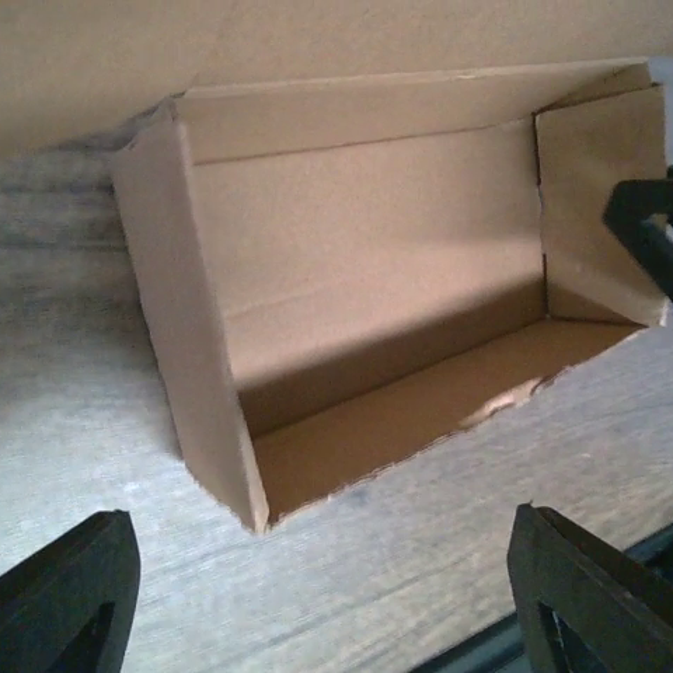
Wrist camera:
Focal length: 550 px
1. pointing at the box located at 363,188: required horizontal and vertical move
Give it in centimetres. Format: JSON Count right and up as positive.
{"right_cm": 1.4, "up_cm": 3.9}
